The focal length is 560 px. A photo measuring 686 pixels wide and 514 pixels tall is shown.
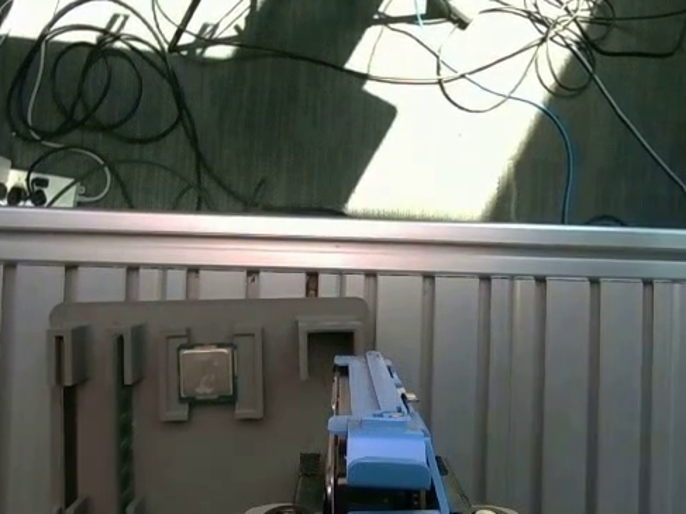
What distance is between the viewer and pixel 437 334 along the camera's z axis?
0.38 metres

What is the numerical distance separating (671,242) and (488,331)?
14.8cm

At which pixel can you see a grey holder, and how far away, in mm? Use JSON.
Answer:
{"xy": [107, 338], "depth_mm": 341}

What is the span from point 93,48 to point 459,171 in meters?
0.85

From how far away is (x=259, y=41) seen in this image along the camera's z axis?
1231mm

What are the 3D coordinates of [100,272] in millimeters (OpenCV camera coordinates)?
(-161, 10, 369)

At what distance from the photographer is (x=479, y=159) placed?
1.26 m

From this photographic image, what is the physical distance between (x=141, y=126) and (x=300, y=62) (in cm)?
37.5

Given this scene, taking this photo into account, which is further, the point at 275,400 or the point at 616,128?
the point at 616,128

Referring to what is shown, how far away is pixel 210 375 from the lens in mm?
352

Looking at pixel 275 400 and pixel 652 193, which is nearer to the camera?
pixel 275 400

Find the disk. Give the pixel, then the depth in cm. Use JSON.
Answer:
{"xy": [376, 445], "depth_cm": 12.7}

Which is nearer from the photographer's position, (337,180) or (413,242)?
(413,242)

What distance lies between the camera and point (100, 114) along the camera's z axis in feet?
3.95

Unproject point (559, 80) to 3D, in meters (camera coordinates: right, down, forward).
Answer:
(0.499, -0.405, 1.275)

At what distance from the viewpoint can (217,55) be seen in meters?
1.22

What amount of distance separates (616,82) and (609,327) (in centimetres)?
109.2

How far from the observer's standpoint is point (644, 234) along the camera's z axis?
15.53 inches

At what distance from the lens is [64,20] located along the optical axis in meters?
1.21
